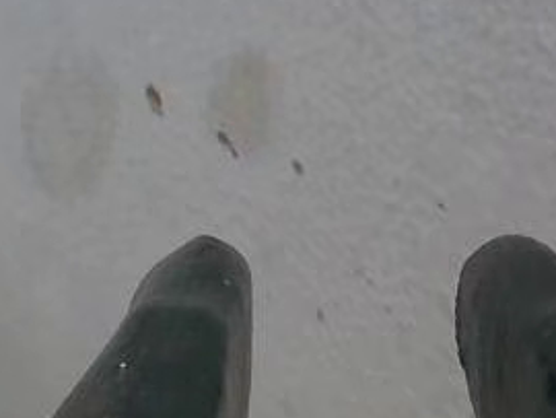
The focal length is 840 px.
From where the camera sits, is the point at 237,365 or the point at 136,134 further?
the point at 136,134

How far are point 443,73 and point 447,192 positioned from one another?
22mm

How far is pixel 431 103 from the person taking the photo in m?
0.154

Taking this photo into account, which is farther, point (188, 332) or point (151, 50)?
point (151, 50)

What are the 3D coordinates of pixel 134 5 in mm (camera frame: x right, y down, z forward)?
(-41, -58, 239)

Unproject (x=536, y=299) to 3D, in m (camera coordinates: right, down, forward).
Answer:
(0.026, 0.009, 0.083)

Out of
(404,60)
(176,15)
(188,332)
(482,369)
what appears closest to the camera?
(188,332)

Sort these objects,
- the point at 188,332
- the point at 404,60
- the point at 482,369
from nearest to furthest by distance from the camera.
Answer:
the point at 188,332 < the point at 482,369 < the point at 404,60

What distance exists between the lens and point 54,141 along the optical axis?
1.005 ft

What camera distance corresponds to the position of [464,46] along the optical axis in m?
0.145

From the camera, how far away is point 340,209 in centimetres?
18.2

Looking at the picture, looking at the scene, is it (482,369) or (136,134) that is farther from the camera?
(136,134)

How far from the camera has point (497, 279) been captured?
3.71 inches

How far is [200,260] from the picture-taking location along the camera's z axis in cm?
8.8

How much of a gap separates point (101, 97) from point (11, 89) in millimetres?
83

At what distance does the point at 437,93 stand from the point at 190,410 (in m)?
0.101

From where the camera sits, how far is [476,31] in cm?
14.3

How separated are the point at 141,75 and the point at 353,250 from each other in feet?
0.318

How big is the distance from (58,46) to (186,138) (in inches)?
3.29

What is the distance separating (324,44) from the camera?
6.92 inches

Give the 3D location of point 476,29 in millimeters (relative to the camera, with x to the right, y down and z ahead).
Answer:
(34, -31, 142)

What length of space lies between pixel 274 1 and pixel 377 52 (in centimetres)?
3.5

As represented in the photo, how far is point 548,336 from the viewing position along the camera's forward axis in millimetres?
74
